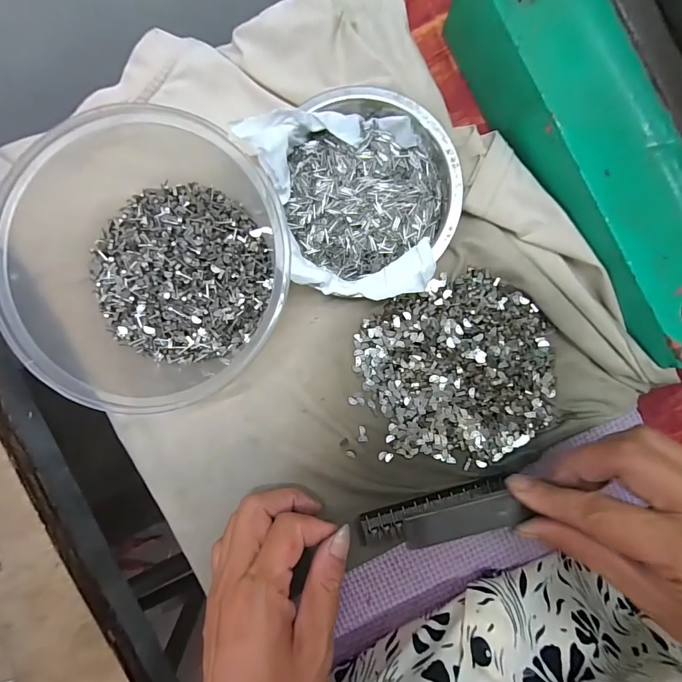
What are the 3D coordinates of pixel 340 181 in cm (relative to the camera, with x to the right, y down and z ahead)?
(-0.1, -10.2, 24.5)

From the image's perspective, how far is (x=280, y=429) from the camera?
0.818ft

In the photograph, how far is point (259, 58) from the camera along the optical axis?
0.248m

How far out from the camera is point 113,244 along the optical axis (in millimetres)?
225

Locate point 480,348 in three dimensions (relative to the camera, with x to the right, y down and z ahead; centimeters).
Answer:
(8.6, 0.5, 23.5)

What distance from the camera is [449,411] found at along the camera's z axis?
0.804 ft

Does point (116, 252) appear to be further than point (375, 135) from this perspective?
No

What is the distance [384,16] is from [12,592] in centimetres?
41.9

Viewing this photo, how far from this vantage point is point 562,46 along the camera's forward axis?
0.666 ft

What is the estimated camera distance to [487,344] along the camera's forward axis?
23.6cm

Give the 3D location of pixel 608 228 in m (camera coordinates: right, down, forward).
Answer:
(0.146, -0.062, 0.209)

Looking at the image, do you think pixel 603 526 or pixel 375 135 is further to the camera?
pixel 375 135

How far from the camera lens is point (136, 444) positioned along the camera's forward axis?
0.839ft

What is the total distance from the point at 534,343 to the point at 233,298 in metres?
0.191

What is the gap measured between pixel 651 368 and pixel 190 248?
27.4 centimetres

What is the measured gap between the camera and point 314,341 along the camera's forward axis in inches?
9.81

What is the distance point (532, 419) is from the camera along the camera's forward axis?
245mm

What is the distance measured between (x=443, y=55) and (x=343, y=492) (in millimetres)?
301

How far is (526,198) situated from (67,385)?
0.268 metres

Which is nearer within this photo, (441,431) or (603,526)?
(603,526)

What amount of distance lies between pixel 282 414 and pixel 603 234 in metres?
0.216
